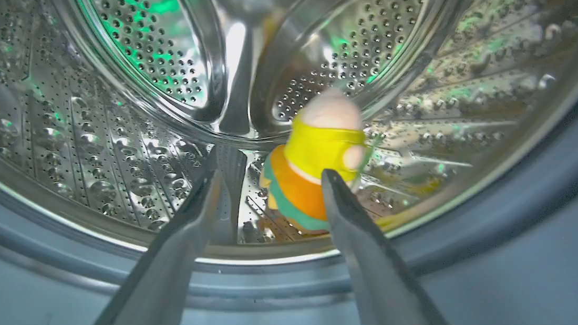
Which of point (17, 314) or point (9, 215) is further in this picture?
point (9, 215)

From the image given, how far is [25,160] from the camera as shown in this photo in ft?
0.510

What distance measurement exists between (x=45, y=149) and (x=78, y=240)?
0.235 ft

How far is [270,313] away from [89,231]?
0.446 ft

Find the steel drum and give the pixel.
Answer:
[115, 111]

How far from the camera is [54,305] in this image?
129 mm

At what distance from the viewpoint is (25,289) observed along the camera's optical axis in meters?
0.124

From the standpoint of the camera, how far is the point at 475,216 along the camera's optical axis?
0.130 metres

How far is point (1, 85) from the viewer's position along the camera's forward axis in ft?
0.490

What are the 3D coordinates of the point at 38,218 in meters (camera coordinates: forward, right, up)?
(0.149, -0.159, -0.035)

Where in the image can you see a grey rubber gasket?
(519, 216)

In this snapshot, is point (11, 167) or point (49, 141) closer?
point (11, 167)

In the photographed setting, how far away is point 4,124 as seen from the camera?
0.149 m

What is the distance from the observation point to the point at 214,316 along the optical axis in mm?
161

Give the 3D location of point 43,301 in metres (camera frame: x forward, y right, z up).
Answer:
(0.127, -0.135, -0.077)

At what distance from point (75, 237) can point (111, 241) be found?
0.022 m

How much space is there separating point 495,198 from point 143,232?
0.739 ft

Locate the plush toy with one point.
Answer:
[312, 165]

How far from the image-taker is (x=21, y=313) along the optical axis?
0.383 feet
